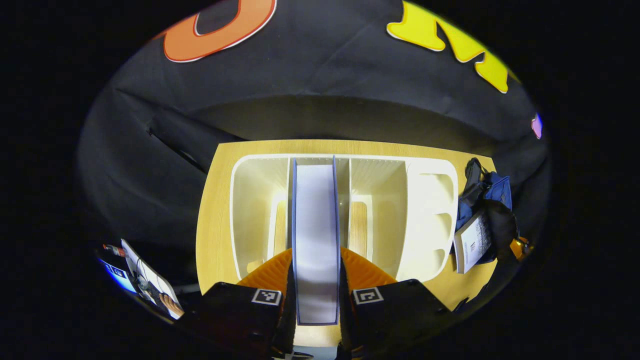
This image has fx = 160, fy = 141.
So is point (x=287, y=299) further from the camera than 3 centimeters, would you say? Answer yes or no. Yes.
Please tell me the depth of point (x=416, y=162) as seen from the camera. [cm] Approx. 19.8 centimeters.
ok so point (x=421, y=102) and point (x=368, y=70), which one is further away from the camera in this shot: Point (x=421, y=102).
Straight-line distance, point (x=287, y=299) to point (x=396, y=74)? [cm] Approx. 34.9 centimeters.
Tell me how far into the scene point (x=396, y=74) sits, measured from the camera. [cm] Approx. 18.9 centimeters.
